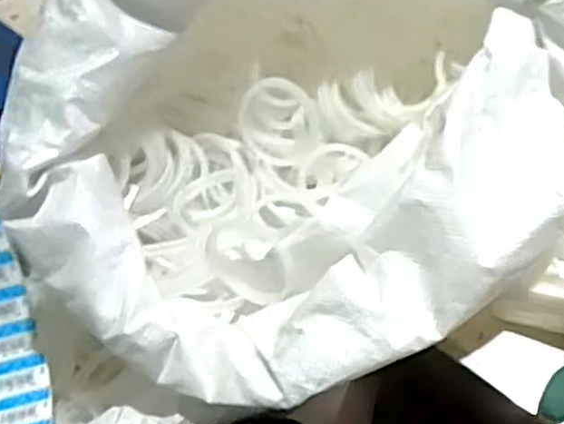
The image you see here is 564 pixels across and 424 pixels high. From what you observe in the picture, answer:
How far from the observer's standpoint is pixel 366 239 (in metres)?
0.474

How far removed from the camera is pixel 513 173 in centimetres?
44.1

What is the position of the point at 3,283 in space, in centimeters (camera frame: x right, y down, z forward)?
(-20.3, 5.5, 57.1)

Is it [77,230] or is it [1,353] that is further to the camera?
[1,353]

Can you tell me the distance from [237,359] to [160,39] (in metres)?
0.216

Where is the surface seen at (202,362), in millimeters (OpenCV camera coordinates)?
(-49, 98, 469)

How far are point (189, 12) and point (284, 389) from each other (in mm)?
264

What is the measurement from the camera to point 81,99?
47.6 cm

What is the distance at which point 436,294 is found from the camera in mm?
447

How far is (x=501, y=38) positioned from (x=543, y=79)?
1.59 inches

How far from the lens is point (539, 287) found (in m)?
0.474

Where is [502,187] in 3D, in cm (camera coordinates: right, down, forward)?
(14.1, -1.6, 43.5)

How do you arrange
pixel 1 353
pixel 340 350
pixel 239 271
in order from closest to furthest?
pixel 340 350 → pixel 239 271 → pixel 1 353

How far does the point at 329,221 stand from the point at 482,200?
0.107m

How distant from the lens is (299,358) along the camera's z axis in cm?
46.0

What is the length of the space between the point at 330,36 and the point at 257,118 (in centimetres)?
9.5

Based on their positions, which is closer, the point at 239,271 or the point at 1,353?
the point at 239,271

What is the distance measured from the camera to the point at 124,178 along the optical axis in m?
0.528

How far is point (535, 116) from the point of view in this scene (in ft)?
1.535

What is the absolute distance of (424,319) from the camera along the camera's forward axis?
44.7 centimetres

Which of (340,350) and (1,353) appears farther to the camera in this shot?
(1,353)

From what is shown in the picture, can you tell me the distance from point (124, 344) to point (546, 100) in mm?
324

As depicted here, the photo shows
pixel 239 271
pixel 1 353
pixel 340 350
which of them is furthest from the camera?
pixel 1 353
